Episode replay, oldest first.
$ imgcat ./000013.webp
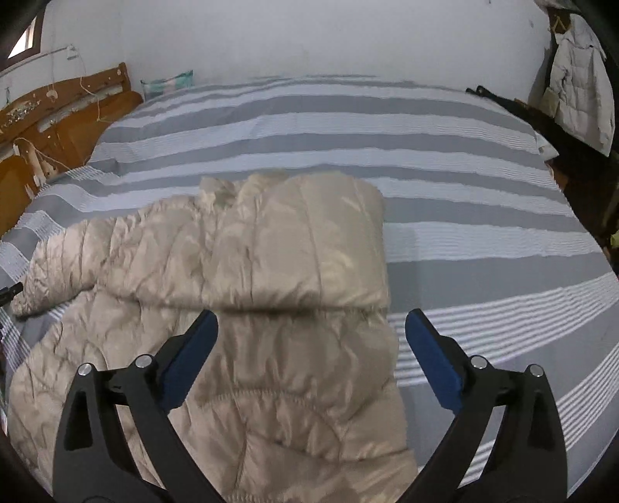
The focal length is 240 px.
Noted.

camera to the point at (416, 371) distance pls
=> That's 19.6 cm.
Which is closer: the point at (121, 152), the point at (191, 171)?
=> The point at (191, 171) is in front.
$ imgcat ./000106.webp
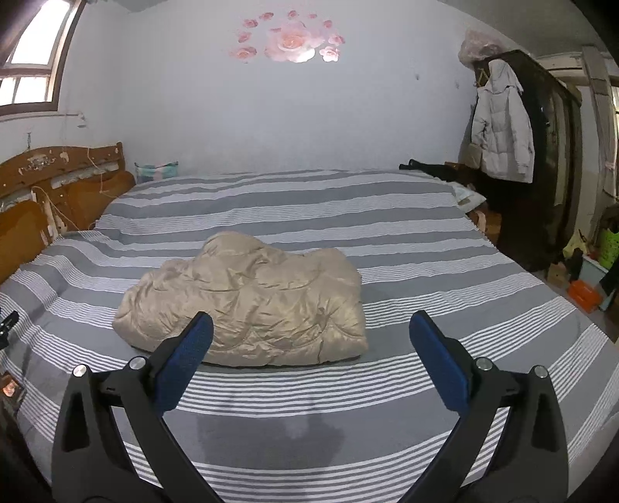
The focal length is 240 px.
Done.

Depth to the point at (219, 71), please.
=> Roughly 130.9 cm from the viewpoint.
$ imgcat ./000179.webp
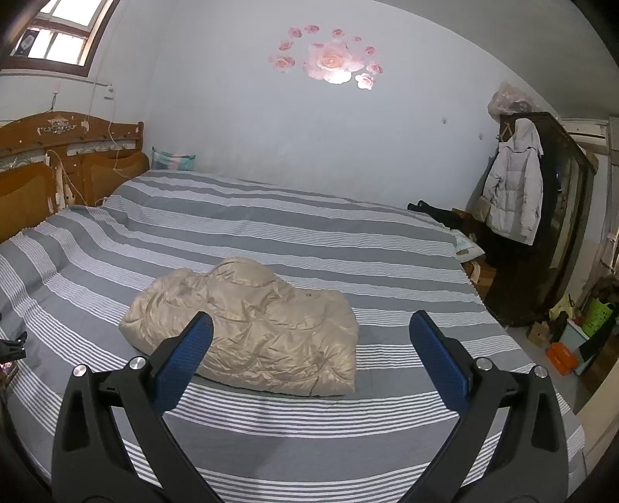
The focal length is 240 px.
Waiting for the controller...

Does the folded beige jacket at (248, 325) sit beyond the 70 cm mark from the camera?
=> No
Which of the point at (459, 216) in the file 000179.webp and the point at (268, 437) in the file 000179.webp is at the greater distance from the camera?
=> My answer is the point at (459, 216) in the file 000179.webp.
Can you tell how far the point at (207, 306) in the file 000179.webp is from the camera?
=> Estimated at 40.7 cm.
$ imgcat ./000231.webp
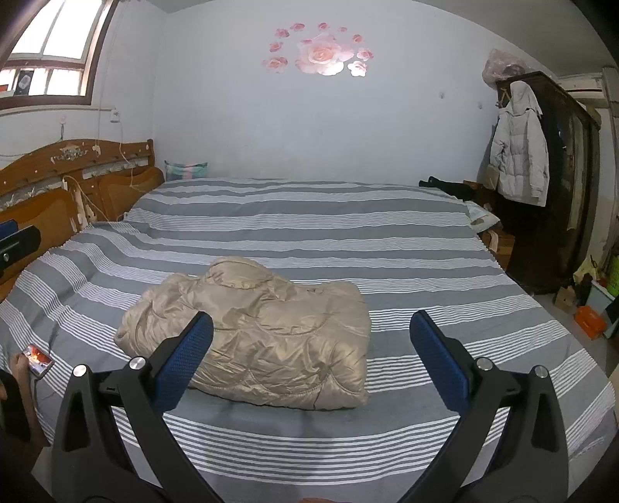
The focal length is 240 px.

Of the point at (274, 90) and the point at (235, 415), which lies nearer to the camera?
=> The nearer one is the point at (235, 415).
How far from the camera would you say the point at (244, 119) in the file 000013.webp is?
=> 72.4 cm, roughly.
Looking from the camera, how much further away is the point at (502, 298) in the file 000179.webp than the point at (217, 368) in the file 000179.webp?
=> The point at (502, 298) in the file 000179.webp is farther by 107.7 cm.
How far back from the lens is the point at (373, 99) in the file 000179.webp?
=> Somewhere near 147.5 cm.
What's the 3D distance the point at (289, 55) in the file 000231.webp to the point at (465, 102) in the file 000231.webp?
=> Close to 148.1 cm.
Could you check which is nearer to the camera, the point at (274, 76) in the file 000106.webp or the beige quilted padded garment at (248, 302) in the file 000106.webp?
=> Looks like the beige quilted padded garment at (248, 302) in the file 000106.webp.
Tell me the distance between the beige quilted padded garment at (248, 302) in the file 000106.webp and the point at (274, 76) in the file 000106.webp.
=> I'd say 166.5 cm.
